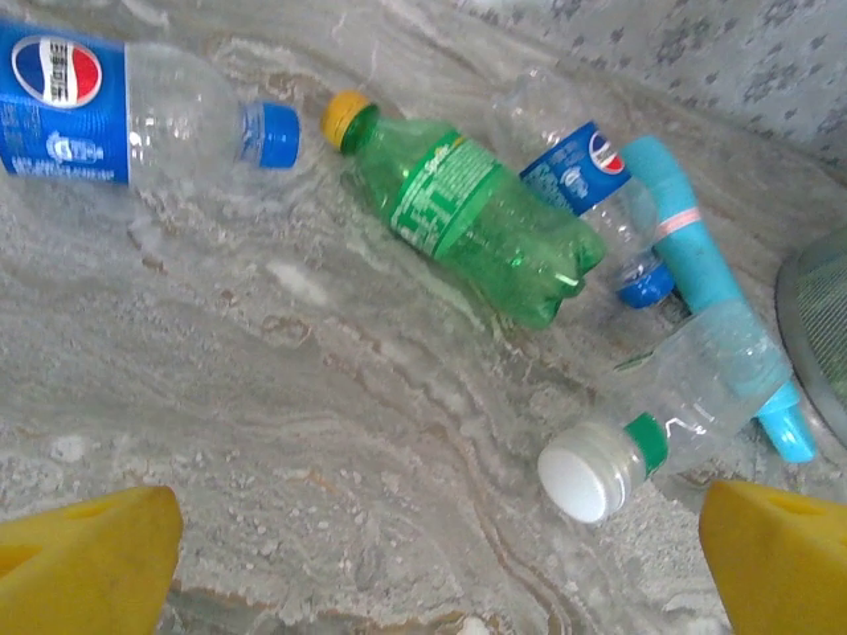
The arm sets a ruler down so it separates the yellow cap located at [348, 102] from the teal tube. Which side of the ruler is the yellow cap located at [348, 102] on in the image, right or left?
left

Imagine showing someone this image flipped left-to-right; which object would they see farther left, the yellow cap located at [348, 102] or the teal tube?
the teal tube

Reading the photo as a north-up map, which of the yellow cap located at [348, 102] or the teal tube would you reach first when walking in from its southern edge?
the teal tube

